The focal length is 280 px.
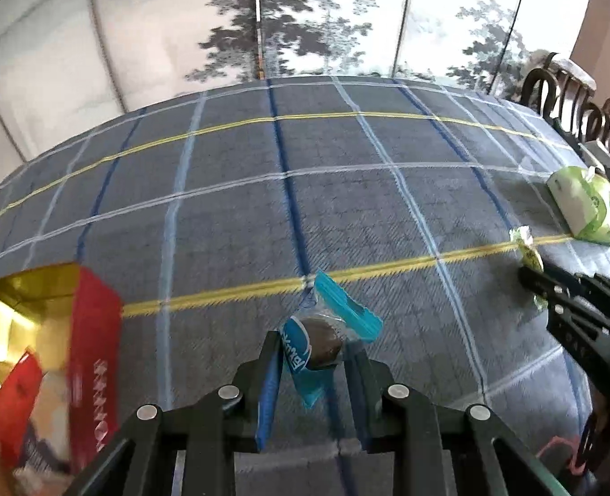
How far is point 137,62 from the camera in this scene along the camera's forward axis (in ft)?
1.970

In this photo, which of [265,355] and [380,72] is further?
[380,72]

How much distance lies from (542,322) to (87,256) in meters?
0.409

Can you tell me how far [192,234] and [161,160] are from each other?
0.127m

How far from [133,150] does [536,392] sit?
0.482 meters

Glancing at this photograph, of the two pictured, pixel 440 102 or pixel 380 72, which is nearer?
pixel 440 102

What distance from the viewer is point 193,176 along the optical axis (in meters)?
0.249

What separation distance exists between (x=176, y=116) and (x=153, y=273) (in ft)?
0.838

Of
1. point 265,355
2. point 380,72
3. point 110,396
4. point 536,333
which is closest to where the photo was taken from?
point 265,355

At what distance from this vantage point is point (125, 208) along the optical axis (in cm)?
22.8

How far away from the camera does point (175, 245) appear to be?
0.203 m

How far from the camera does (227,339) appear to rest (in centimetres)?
16.2

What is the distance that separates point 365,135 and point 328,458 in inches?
11.90

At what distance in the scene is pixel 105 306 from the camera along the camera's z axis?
0.151 m

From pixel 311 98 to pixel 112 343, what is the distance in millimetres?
359

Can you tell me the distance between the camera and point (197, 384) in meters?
0.145

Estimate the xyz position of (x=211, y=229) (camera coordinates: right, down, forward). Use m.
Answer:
(-0.074, -0.015, 0.211)

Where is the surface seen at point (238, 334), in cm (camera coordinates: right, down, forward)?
(-4.3, 5.4, 16.4)

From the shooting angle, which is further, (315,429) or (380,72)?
(380,72)

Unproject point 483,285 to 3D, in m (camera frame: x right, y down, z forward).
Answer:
(0.141, 0.027, 0.184)

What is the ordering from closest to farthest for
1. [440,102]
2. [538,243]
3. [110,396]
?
[110,396] < [538,243] < [440,102]

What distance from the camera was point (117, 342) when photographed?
0.154 metres

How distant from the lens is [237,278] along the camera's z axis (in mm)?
187
